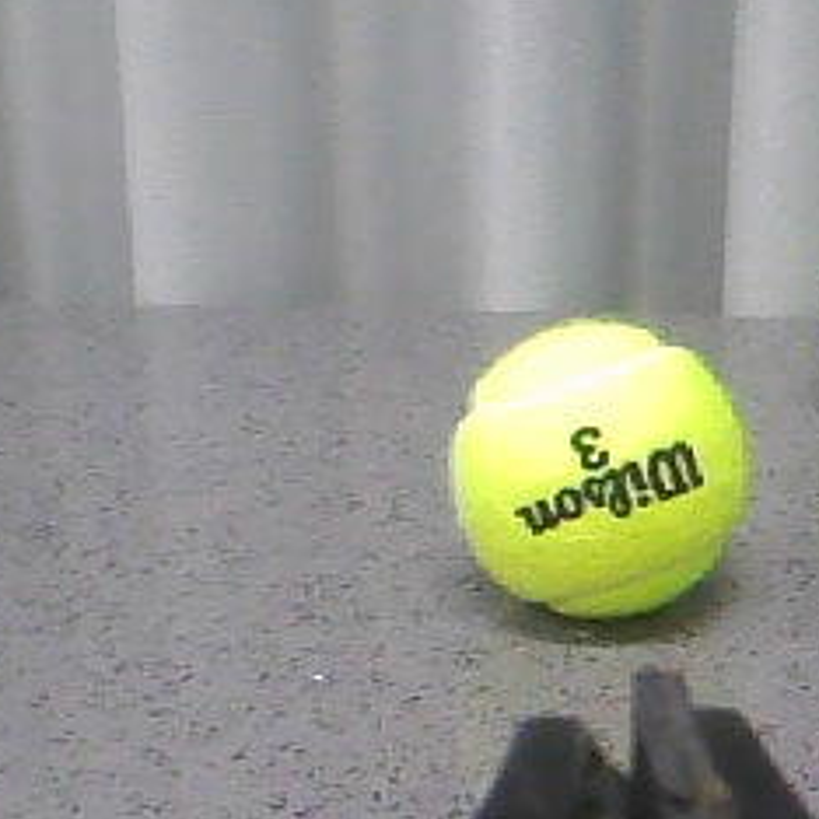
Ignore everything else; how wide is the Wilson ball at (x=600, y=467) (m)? roughly 0.066 m
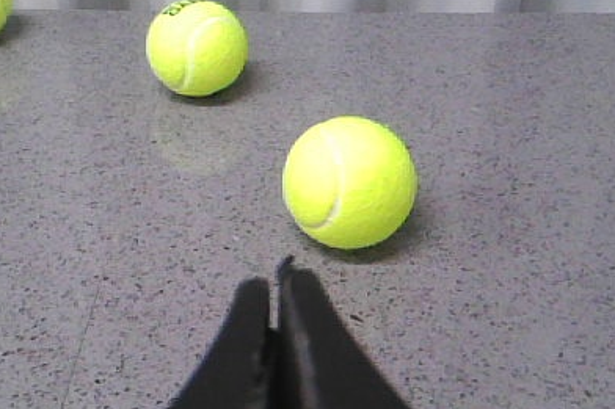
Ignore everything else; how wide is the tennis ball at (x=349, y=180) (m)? roughly 0.067 m
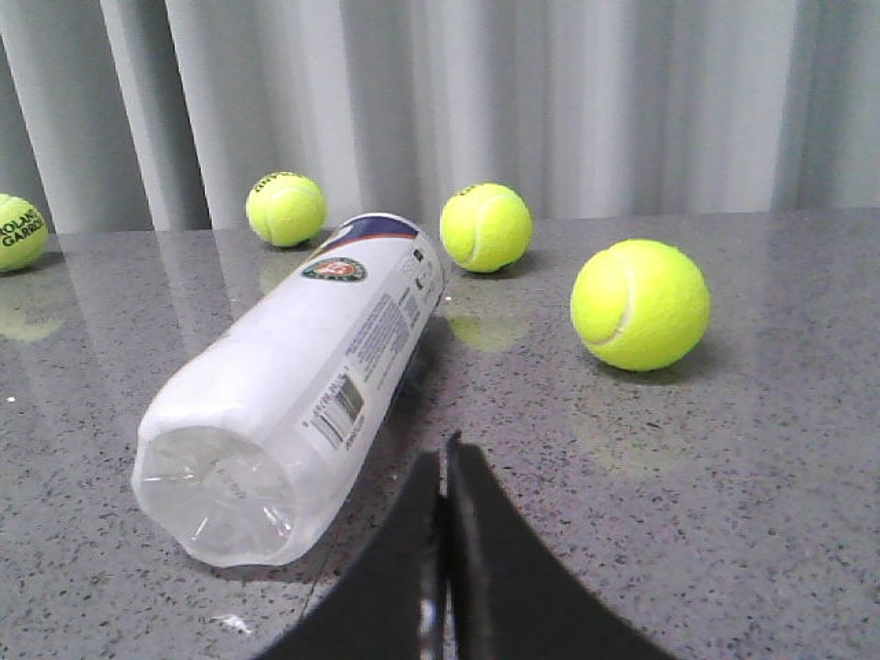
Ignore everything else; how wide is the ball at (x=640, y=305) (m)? roughly 0.067 m
